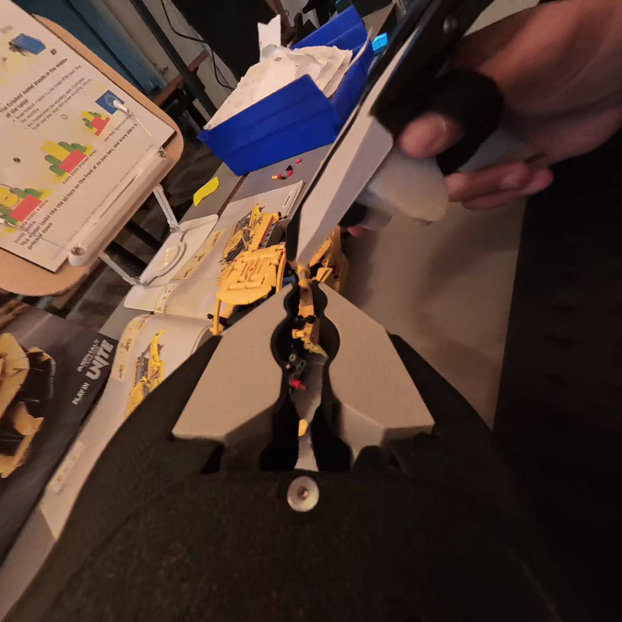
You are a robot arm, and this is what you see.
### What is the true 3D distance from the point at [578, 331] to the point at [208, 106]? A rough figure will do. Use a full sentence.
From the point at [578, 331] to the point at [208, 106] it is 84 cm.

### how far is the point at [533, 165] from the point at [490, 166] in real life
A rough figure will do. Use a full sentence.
A string stretched from the point at [490, 166] to the point at [533, 165] would measure 2 cm.

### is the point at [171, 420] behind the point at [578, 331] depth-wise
no

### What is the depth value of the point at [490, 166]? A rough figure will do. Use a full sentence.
The point at [490, 166] sits 14 cm from the camera.

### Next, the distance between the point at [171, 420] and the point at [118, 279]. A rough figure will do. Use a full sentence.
The actual distance between the point at [171, 420] and the point at [118, 279] is close to 350 cm.

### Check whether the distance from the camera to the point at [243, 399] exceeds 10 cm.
no

